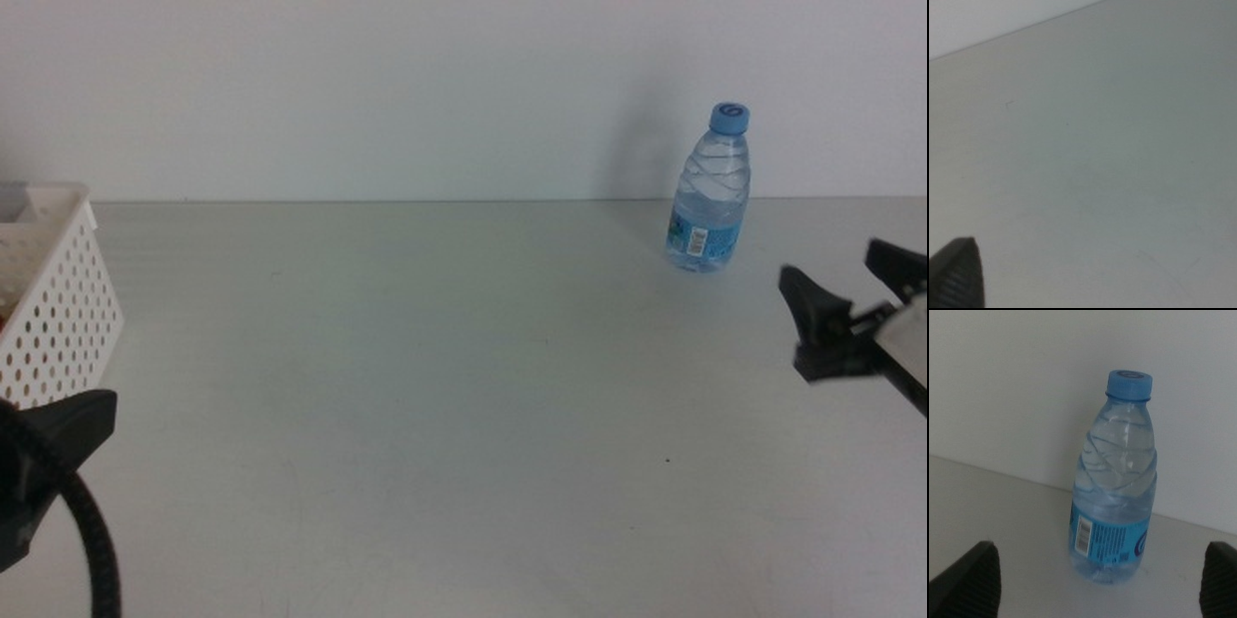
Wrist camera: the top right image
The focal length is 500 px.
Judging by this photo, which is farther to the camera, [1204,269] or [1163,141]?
[1163,141]

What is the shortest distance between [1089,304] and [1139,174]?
0.126 m

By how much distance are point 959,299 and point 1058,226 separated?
0.335 m

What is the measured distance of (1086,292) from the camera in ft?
1.292

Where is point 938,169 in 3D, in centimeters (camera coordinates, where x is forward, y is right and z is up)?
(50.7, -14.0, -1.5)

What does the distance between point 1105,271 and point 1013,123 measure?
20.0 centimetres

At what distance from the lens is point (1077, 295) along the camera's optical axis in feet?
1.291

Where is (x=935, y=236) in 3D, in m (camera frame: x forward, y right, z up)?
(0.457, -0.129, -0.072)

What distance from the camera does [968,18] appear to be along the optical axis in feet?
1.943

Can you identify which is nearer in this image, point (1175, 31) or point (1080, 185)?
point (1080, 185)

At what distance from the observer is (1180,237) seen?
40.6 centimetres

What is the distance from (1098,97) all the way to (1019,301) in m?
0.227

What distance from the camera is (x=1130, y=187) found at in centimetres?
44.7

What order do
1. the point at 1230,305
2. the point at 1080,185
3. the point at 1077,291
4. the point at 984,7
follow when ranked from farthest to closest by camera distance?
the point at 984,7
the point at 1080,185
the point at 1077,291
the point at 1230,305

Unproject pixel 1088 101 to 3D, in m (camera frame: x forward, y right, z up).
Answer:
(0.529, 0.005, 0.056)

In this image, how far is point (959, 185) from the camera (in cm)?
48.9

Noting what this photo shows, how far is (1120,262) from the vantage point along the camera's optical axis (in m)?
0.403

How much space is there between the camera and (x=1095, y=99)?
1.731 ft

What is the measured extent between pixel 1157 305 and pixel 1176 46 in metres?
0.301

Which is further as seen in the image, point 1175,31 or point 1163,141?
point 1175,31

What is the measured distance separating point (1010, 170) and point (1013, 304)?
13.4 cm

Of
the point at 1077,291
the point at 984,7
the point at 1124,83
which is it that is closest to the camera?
the point at 1077,291

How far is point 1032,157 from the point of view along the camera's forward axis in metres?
0.492
